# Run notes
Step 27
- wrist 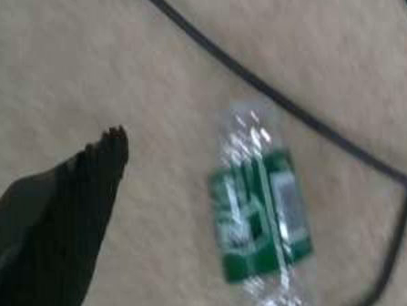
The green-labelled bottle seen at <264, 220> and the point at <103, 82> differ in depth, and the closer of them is the green-labelled bottle seen at <264, 220>.
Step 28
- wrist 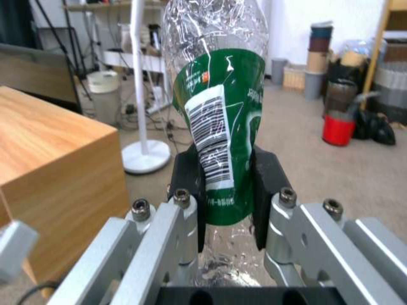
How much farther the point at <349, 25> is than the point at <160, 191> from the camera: 55.3 in.
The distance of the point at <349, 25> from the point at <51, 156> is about 124.2 in.
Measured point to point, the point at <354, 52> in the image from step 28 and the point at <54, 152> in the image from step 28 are 94.6 in apart.
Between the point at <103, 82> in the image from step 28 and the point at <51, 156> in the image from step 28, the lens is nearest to the point at <51, 156> in the image from step 28.
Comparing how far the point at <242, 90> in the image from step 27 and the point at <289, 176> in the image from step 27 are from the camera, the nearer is the point at <289, 176> in the image from step 27.
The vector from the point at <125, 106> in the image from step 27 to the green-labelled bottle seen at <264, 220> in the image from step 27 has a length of 4.6 in.
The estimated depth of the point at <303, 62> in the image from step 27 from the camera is 12.6 in.
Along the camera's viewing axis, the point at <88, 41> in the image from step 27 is 12.5 in out.
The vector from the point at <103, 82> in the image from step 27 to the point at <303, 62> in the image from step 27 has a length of 5.6 in.
